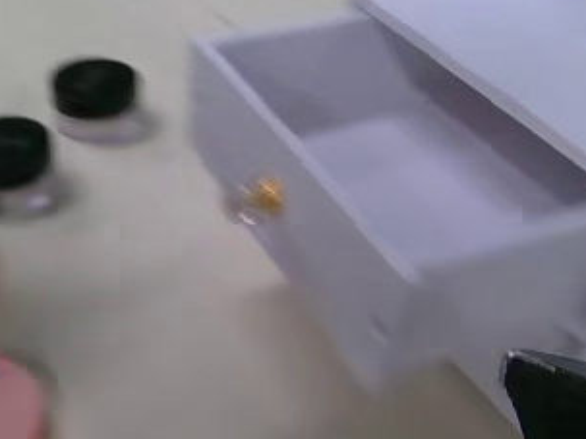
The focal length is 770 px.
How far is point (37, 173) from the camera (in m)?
0.393
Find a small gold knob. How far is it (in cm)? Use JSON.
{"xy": [256, 202], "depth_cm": 26.2}
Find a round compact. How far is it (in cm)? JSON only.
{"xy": [93, 89], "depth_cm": 43.9}
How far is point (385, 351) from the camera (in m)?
0.218
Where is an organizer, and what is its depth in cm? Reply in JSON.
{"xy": [583, 221], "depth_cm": 22.0}
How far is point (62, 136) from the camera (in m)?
0.447
